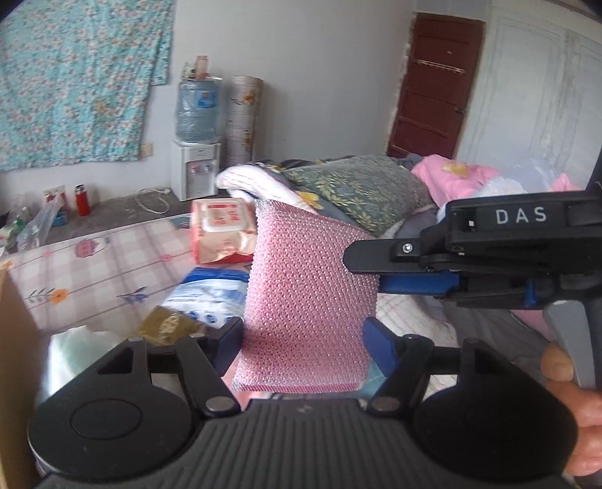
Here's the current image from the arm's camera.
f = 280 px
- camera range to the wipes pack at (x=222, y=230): 18 inches
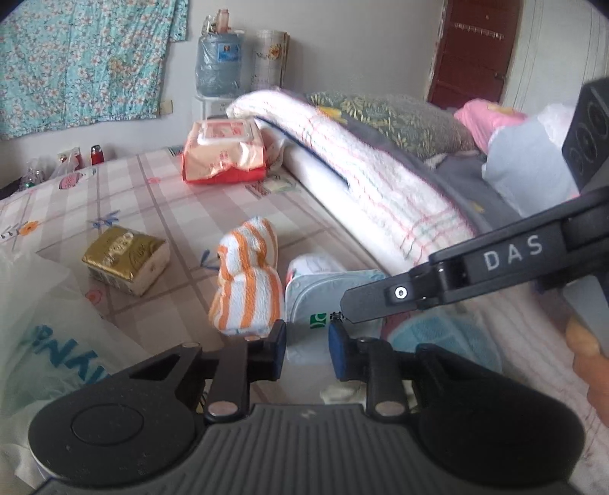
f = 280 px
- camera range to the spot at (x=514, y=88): 63 inches
